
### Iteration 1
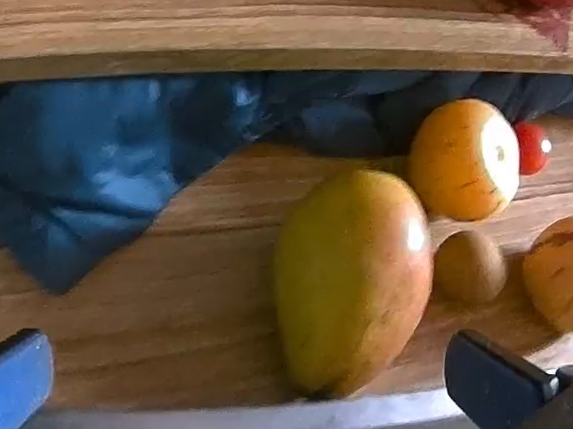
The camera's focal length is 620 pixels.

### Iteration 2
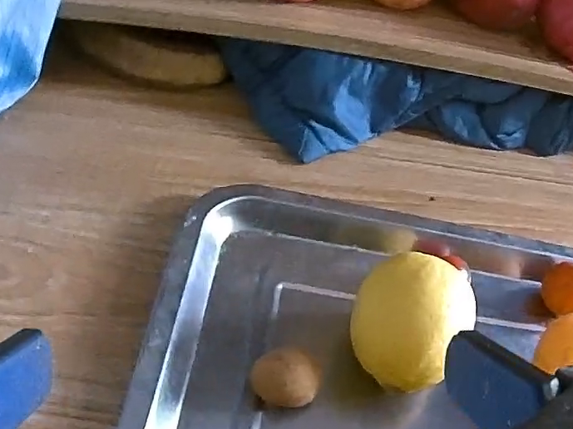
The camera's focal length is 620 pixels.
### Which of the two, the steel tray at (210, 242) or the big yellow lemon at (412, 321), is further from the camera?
The steel tray

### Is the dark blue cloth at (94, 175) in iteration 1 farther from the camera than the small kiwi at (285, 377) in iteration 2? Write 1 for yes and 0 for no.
0

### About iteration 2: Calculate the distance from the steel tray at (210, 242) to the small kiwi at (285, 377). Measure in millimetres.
Approximately 89mm

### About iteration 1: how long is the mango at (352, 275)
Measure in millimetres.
Approximately 71mm

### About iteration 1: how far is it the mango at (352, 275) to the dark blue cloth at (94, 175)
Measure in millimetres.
Approximately 85mm

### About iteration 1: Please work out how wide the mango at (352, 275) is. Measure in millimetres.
Approximately 50mm

